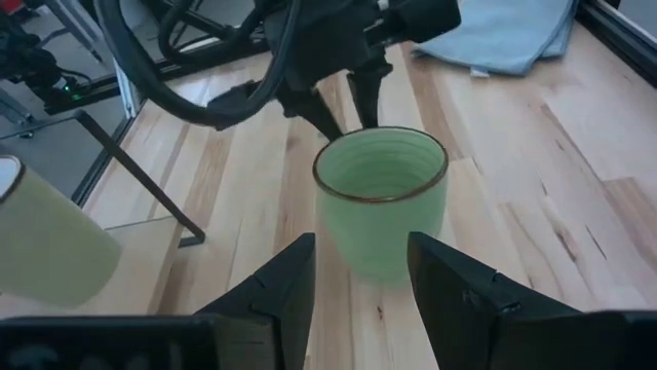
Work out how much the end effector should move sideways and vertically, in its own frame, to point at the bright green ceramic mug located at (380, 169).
right by 1.2 inches, down by 1.0 inches
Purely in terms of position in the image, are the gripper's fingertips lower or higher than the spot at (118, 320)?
higher
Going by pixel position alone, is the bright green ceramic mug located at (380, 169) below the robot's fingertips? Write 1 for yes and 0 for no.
0
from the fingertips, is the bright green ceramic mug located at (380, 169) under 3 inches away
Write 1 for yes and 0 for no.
0
